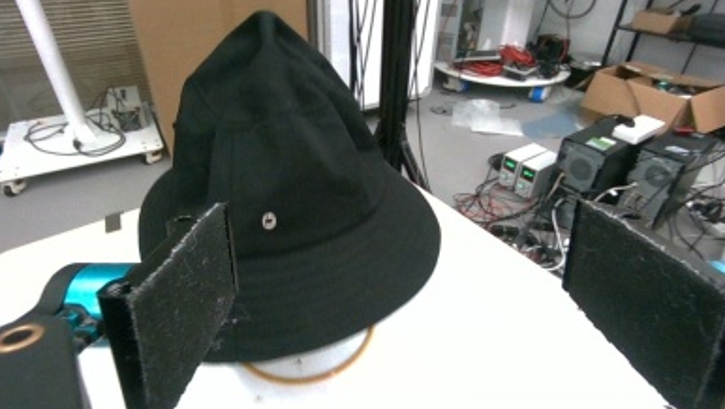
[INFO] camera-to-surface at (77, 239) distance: 1.8 feet
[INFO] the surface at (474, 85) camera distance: 9.7 feet
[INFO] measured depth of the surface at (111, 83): 7.3 feet
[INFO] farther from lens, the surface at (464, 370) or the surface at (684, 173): The surface at (684, 173)
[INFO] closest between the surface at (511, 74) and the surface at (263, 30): The surface at (263, 30)
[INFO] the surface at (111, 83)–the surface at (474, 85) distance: 7.6 feet
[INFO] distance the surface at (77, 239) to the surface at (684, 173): 5.8 feet
